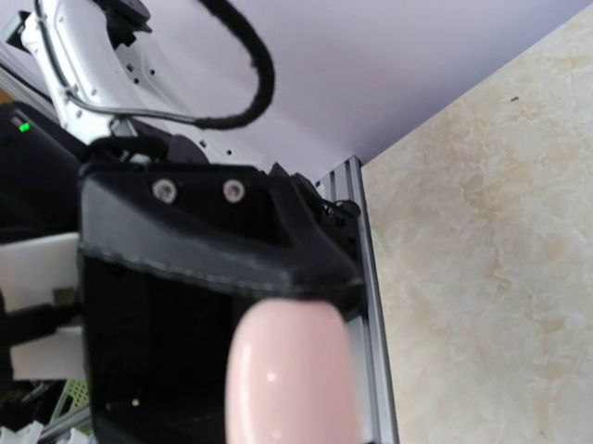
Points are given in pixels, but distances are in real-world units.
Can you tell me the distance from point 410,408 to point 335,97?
46.1 centimetres

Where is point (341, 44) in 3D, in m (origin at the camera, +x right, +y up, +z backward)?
(0.069, 0.245, -0.628)

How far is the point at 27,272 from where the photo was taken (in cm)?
12.5

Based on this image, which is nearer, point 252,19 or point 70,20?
point 70,20

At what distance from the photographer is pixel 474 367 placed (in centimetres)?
33.9

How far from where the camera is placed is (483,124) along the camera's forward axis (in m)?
0.534

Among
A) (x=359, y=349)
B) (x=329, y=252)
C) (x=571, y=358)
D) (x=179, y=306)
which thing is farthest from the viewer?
(x=359, y=349)

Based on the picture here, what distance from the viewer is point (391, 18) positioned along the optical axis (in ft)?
1.969

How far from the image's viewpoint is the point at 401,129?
0.700 m

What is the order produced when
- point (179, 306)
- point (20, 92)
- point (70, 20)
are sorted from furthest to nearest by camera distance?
point (20, 92) > point (70, 20) > point (179, 306)

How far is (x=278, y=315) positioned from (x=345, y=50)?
0.613 m

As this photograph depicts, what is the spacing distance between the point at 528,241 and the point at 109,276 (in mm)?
358

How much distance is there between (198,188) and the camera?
0.406 feet

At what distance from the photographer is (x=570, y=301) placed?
12.34 inches

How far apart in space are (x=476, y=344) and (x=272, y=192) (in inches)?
11.25

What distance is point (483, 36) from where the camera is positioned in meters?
0.604

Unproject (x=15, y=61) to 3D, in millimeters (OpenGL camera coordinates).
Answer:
(-421, 246, -639)

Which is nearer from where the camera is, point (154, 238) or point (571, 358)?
point (154, 238)

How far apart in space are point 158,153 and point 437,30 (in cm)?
48.8

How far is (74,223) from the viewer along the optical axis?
201 millimetres

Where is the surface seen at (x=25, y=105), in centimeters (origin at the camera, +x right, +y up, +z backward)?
(-13.1, 5.8, -21.1)

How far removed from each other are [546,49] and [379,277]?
0.360 metres

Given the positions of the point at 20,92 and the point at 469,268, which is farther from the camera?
the point at 20,92
